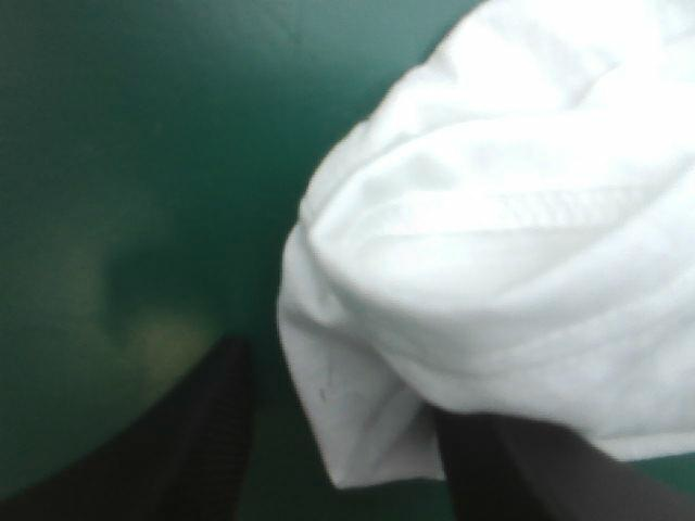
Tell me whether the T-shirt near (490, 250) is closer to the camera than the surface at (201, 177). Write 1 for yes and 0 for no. 1
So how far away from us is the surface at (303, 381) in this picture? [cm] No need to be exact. It's 10 cm away.
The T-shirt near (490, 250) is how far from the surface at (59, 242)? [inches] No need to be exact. About 3 in apart.
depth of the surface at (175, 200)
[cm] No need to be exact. Roughly 11 cm.
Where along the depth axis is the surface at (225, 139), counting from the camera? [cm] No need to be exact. The depth is 10 cm.
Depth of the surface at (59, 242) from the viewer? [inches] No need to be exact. Roughly 4 in from the viewpoint.
